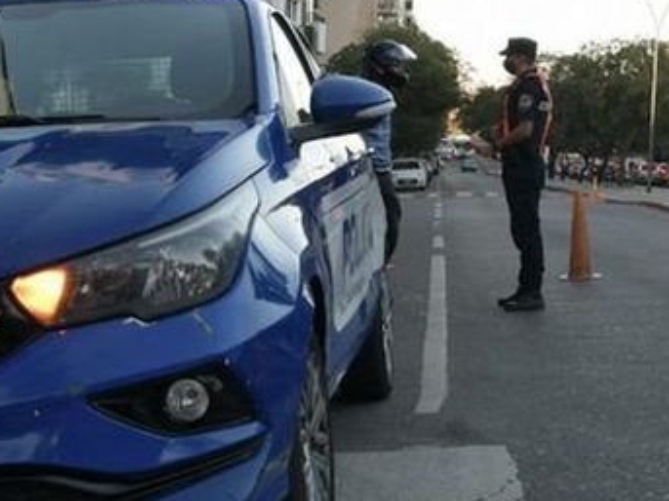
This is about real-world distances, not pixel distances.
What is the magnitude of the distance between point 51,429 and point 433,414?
3.30m

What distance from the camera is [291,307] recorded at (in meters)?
3.47

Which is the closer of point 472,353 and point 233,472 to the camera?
point 233,472

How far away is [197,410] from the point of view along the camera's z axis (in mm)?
3107

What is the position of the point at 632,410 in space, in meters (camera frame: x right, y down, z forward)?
(1.33, 0.71, 6.06)

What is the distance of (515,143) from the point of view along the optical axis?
9.75 meters

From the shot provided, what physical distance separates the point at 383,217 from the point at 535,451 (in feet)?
6.06

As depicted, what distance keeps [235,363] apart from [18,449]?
0.53 metres

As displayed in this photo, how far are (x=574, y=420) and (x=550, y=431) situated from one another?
265mm

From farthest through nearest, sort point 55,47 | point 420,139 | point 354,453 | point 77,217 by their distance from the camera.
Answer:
point 420,139 → point 354,453 → point 55,47 → point 77,217

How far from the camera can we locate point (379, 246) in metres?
6.39

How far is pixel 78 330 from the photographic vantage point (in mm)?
3015

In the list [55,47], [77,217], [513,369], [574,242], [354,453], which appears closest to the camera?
[77,217]

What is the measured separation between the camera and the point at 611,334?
8.42 metres

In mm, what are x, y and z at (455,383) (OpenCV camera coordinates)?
(605, 664, 6819)

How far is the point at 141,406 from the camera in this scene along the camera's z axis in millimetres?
3047

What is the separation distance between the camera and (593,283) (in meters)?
11.6

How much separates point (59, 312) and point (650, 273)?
10067mm

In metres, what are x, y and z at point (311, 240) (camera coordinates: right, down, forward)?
(-0.07, -0.03, 3.99)

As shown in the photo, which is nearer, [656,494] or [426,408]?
[656,494]

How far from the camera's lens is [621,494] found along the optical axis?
15.3ft

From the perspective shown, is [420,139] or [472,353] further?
[420,139]

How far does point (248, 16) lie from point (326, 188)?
0.64 meters
